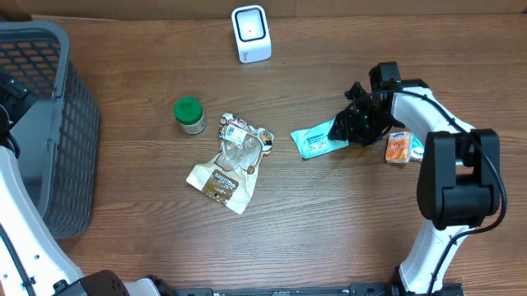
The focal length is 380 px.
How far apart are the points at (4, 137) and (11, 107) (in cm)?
15.6
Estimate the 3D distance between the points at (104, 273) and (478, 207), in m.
0.492
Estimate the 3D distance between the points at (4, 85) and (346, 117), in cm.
64.8
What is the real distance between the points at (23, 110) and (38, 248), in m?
0.289
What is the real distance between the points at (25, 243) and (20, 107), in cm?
28.5
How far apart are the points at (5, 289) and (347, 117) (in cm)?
68.6
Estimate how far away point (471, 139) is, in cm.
53.0
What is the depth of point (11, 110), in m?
0.574
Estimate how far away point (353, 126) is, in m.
0.850
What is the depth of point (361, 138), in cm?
85.3
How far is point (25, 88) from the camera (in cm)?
59.5
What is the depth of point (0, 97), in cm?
56.4
